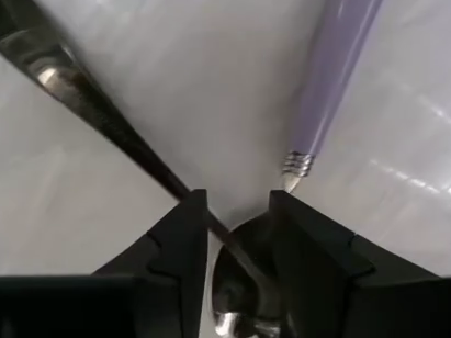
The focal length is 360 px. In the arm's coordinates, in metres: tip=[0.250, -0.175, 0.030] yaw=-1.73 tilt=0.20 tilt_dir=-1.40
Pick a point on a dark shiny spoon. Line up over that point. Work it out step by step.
Dark shiny spoon: at (70, 81)
Where the gripper would land: (207, 156)
Gap right in the image ≈ -0.052 m
Gap up in the image ≈ 0.035 m
Image right, in the arm's axes = (cos(yaw), sin(yaw)) = (cos(-1.73), sin(-1.73)) = (-0.159, -0.987)
Image up, in the arm's axes = (-sin(yaw), cos(yaw)) = (0.987, -0.159)
Move = gap right × image right + gap up × image up = -0.052 × (-0.159, -0.987) + 0.035 × (0.987, -0.159) = (0.043, 0.046) m
Target = tip + move = (0.250, -0.175) + (0.043, 0.046) = (0.293, -0.129) m
Length of the move = √(0.043² + 0.046²) = 0.063 m
Lined up to begin with (within 0.02 m)? 0.063 ≥ 0.02, so no
